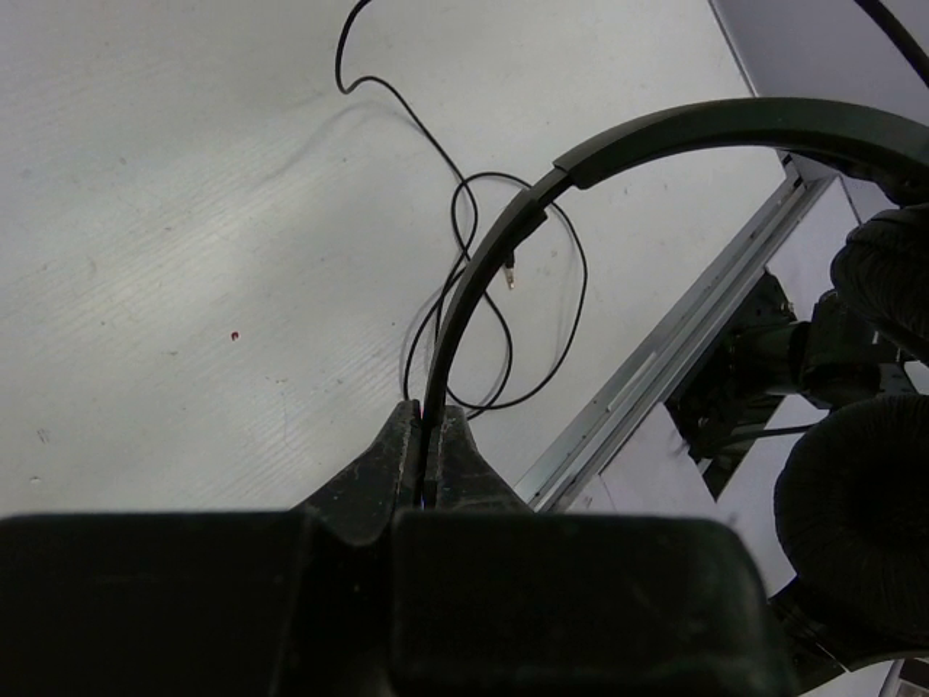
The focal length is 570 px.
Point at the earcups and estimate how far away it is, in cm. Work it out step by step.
Pixel: (857, 524)
Edges: (851, 405), (851, 614)
Size in pixels = 614 - 405 = 209 px
Actual size ≈ 5.9 cm
Depth = focal length · actual size / size in pixels = 570 · 5.9 / 209 = 16.1 cm
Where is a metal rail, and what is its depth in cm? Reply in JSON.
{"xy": [653, 378], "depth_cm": 47.0}
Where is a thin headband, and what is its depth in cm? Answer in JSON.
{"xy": [682, 129], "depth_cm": 10.3}
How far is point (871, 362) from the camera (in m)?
0.39
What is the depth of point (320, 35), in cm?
34.1
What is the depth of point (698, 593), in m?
0.03
